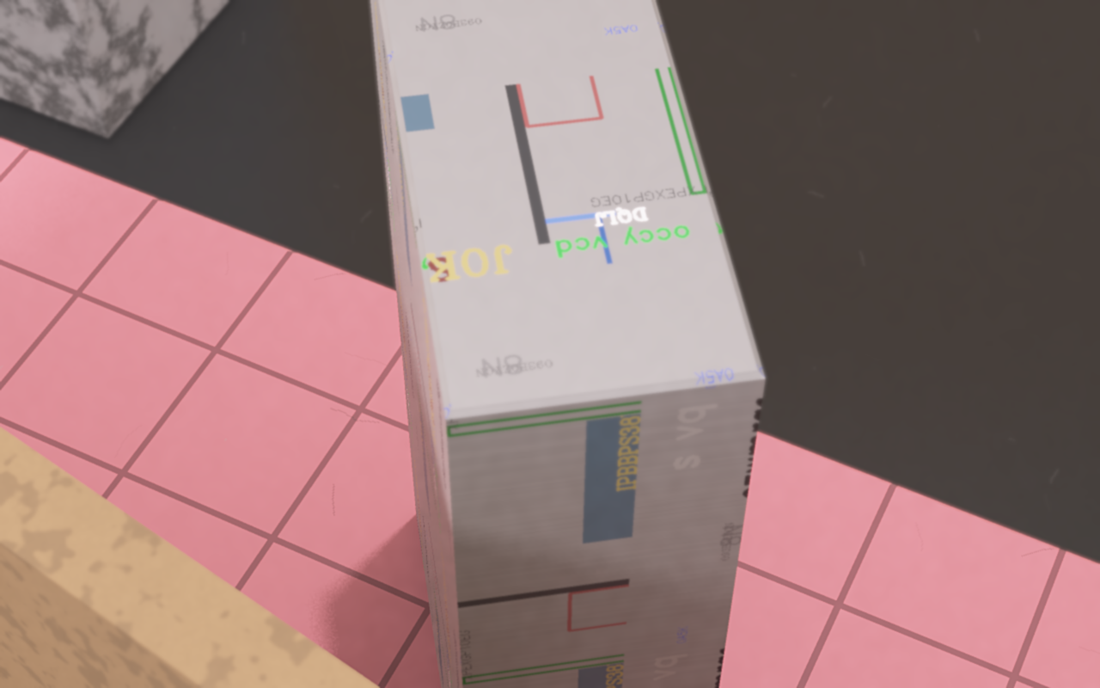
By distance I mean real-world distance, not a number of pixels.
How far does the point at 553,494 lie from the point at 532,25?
0.066 meters

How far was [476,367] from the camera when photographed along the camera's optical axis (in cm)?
22.9

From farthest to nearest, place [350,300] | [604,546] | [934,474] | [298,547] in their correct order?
[934,474], [350,300], [298,547], [604,546]

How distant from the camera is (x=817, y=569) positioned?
0.405 metres

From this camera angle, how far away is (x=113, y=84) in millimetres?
1572

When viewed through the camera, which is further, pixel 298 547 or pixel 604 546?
pixel 298 547

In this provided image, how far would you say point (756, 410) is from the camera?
0.234 metres

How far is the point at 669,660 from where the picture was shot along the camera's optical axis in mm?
279

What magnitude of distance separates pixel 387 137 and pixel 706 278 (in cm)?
8.2

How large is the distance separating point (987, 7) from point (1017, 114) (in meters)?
0.131

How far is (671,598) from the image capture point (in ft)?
0.873

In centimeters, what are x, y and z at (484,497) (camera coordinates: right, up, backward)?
(-0.8, -1.9, -23.9)

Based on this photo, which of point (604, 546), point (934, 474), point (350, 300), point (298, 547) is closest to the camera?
point (604, 546)

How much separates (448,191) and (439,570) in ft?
0.278

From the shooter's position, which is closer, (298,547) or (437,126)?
(437,126)

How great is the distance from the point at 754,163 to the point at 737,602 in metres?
1.207

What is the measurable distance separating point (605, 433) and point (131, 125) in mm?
1430

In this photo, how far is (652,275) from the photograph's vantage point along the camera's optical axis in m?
0.238

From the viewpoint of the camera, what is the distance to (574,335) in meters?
0.232

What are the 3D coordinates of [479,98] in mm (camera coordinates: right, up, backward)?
(-9, 32, -257)

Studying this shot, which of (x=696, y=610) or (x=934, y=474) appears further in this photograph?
(x=934, y=474)

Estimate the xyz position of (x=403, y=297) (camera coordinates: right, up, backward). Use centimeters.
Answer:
(-2.4, 0.8, -32.0)

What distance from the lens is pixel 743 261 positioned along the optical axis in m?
1.519
